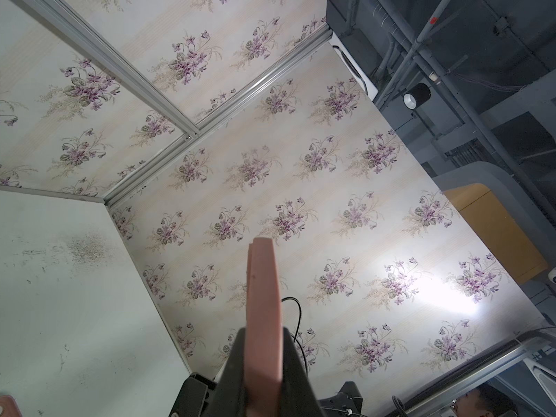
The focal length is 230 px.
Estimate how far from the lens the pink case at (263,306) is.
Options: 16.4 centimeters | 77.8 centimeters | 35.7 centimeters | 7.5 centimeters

7.5 centimeters

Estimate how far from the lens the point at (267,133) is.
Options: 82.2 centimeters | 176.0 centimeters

82.2 centimeters

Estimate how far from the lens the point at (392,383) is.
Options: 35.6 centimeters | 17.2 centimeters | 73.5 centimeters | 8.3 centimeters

73.5 centimeters

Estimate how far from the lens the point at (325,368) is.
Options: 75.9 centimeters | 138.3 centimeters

75.9 centimeters

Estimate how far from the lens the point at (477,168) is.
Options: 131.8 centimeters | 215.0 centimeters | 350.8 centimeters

215.0 centimeters

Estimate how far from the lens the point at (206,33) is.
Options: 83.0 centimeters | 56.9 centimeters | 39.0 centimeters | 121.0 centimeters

56.9 centimeters

